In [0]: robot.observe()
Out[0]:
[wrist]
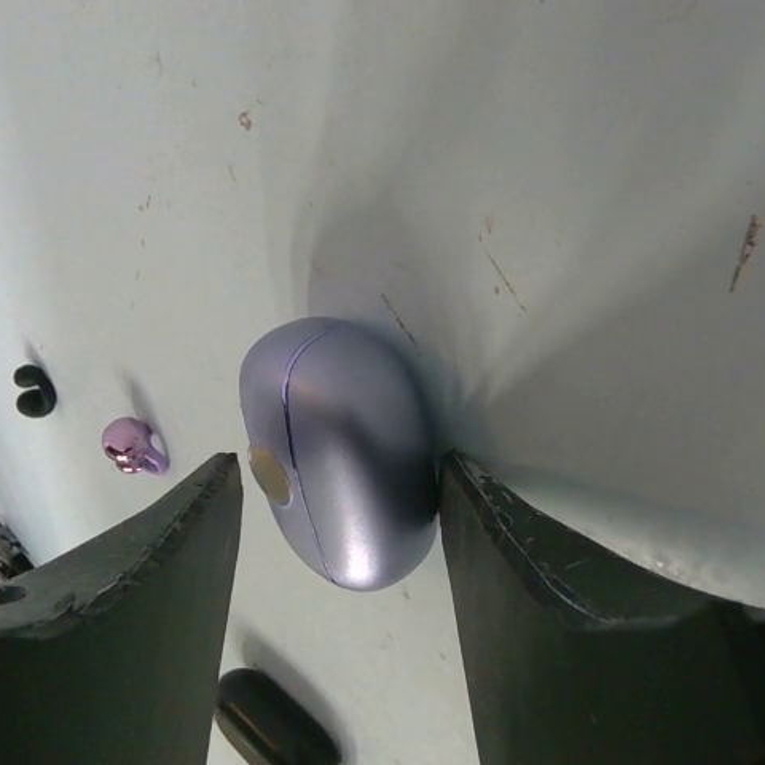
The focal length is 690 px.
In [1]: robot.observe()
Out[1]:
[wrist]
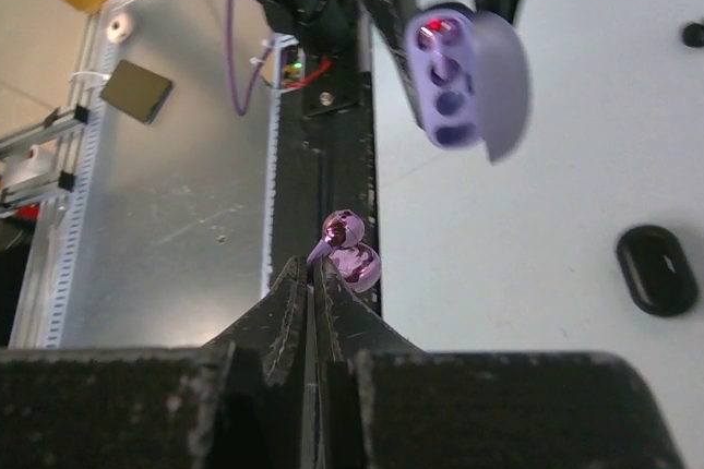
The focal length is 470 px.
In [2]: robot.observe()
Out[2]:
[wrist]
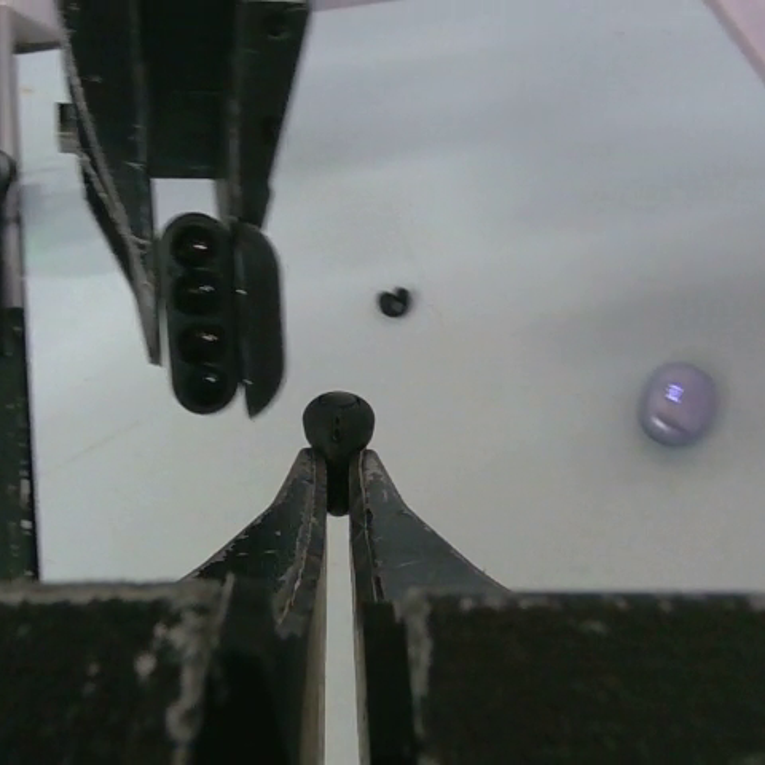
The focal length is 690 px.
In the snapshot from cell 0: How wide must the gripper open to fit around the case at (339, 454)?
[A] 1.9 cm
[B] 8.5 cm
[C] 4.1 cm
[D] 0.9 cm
[C] 4.1 cm
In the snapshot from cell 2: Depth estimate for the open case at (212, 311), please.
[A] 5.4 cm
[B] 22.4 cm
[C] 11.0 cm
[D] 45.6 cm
[B] 22.4 cm
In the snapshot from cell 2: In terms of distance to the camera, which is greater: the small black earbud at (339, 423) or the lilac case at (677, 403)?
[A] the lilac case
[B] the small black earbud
[A] the lilac case
